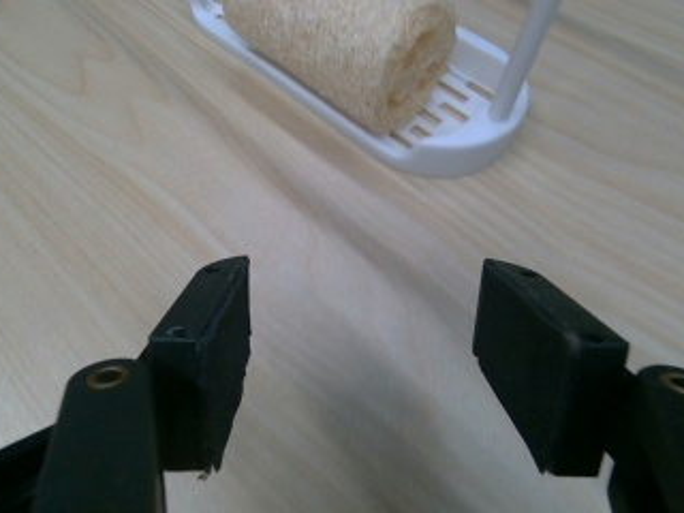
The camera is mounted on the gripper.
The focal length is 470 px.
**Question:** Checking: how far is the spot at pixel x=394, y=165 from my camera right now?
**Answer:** About 17.4 centimeters.

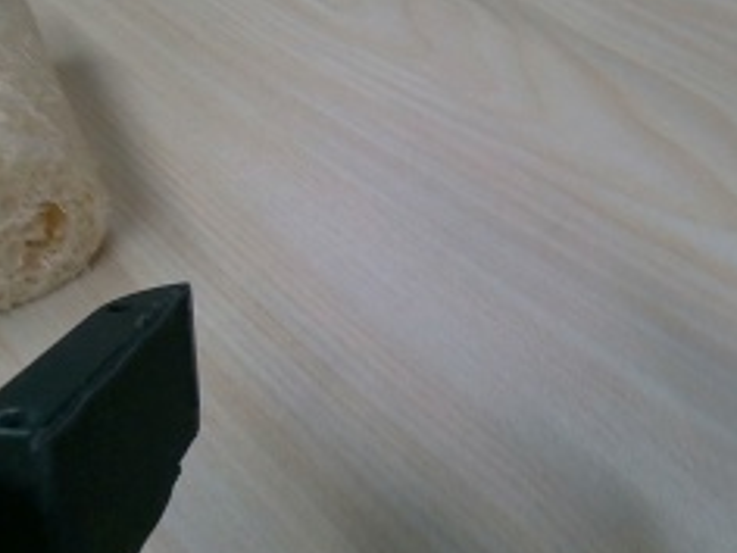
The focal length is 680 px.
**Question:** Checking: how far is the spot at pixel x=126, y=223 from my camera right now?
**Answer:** About 16.8 centimeters.

